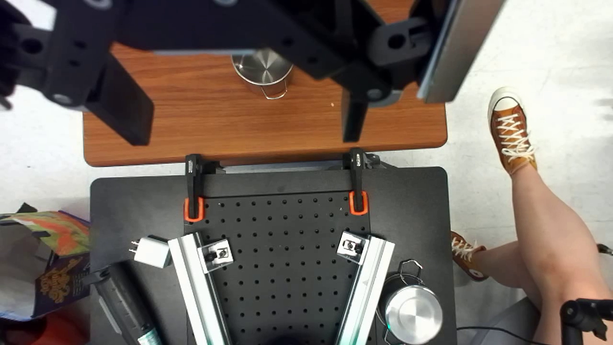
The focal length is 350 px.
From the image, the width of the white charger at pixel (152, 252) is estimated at 5.5 centimetres.
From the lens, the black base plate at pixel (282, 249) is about 58.0 centimetres away.
